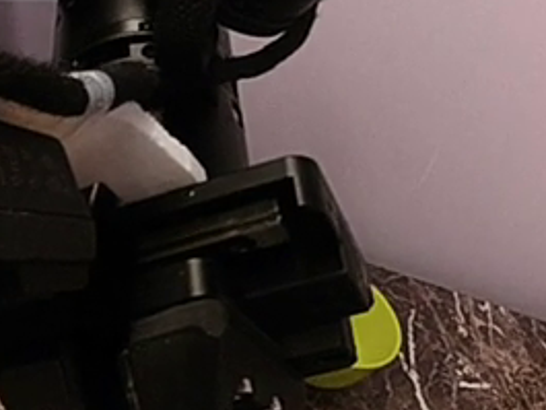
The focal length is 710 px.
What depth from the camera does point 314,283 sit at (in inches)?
6.04

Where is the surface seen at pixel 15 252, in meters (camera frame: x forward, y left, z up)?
(0.091, 0.035, -0.006)

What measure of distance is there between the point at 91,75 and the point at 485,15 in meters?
0.55

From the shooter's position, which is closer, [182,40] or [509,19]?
[182,40]

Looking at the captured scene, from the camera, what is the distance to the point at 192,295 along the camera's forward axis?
13.6cm

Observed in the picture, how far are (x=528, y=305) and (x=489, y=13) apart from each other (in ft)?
1.23

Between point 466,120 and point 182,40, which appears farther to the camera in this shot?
point 466,120

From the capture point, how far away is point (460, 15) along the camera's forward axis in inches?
23.46

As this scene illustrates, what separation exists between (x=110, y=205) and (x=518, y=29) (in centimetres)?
54.8

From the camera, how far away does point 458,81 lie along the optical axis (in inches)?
24.86

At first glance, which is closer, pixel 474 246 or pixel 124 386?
pixel 124 386

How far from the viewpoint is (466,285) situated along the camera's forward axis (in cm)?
77.4

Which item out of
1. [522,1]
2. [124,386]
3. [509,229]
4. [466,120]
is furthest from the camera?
[509,229]

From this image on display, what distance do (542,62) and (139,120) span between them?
0.58 m

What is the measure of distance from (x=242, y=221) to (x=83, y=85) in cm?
5.1

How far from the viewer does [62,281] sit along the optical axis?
10.9 centimetres

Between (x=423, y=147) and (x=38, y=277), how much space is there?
1.957 ft

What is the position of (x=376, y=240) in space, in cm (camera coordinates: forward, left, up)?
(72.7, -10.7, -3.6)

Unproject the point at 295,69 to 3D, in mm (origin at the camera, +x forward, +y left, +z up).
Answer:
(612, -20, 119)

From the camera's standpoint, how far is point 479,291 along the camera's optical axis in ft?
2.56

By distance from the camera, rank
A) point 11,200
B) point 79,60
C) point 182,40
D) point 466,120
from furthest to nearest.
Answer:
point 466,120 > point 79,60 > point 182,40 > point 11,200

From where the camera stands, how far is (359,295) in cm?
16.2

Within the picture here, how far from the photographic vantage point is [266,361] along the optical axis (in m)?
0.16
